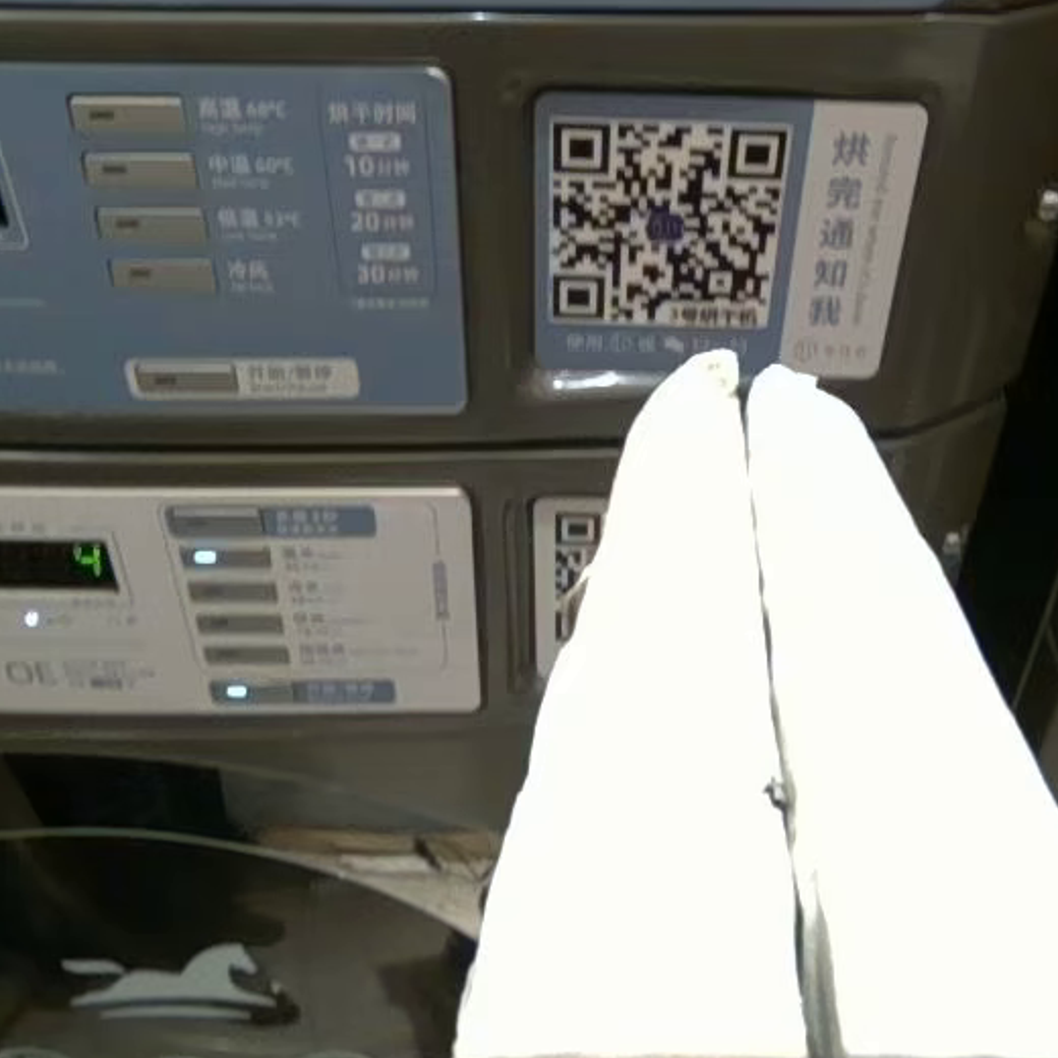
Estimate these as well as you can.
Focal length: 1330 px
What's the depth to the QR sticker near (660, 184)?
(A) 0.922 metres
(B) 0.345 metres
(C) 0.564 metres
B
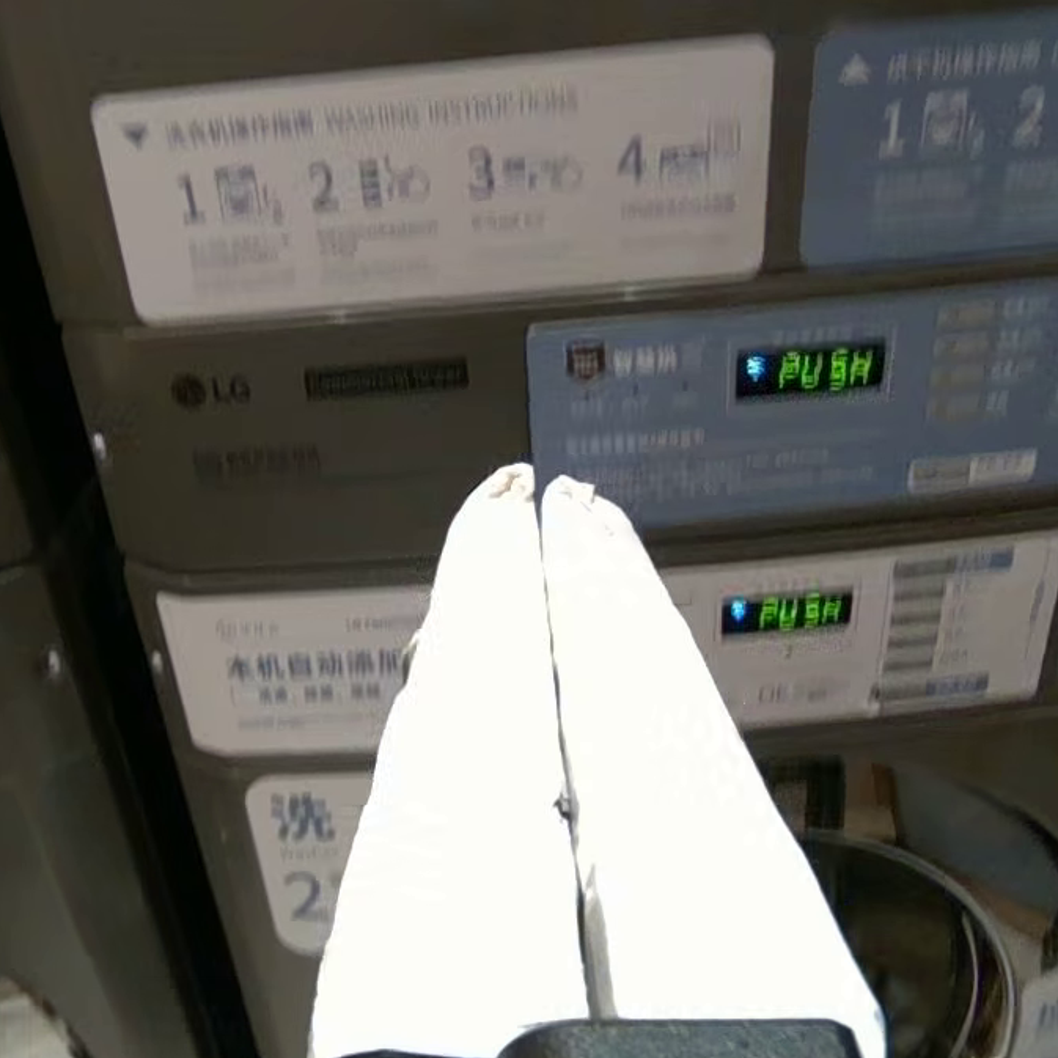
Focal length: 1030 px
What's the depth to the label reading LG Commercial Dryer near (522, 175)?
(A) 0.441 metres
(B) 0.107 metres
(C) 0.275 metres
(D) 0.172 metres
A
